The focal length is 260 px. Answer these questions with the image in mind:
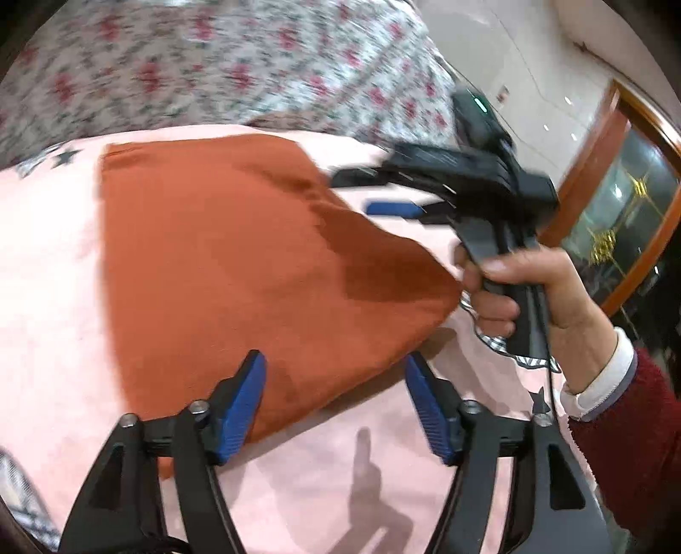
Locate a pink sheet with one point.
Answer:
(51, 273)

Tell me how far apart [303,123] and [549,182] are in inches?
16.20

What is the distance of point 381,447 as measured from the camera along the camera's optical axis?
0.480 ft

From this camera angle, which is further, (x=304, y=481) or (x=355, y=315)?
(x=355, y=315)

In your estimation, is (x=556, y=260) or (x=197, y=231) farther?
(x=197, y=231)

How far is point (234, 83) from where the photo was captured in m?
0.29

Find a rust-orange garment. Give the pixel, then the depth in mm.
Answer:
(238, 264), 175 mm

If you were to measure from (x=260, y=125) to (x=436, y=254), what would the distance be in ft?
1.13

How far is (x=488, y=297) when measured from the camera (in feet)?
0.54

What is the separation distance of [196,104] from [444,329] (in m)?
0.44

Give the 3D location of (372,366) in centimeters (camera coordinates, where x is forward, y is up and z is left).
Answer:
(16.1, -5.1, -2.4)

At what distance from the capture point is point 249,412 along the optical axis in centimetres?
9.4

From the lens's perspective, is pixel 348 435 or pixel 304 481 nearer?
pixel 304 481

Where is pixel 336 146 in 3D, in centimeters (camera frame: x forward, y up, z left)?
(40.7, 23.9, -0.3)

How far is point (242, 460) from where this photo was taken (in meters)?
0.12

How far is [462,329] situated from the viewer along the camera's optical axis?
237mm

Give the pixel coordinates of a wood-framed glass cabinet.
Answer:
(630, 205)

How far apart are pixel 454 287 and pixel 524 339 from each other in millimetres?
70

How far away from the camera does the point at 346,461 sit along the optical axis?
0.14m

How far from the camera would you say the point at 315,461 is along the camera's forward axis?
13.2 centimetres
